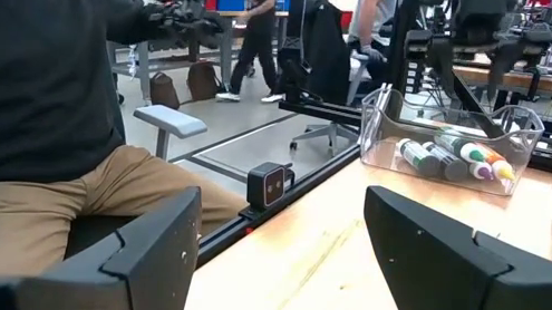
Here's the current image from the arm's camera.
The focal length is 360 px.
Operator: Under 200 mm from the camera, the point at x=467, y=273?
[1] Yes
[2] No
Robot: [1]
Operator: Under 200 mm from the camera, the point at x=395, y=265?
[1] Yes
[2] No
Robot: [1]
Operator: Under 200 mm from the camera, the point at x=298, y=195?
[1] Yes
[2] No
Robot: [2]
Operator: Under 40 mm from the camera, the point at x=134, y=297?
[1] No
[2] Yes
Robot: [1]
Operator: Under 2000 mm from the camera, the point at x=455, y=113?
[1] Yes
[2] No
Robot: [1]
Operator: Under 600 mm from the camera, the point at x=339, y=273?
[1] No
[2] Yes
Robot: [2]
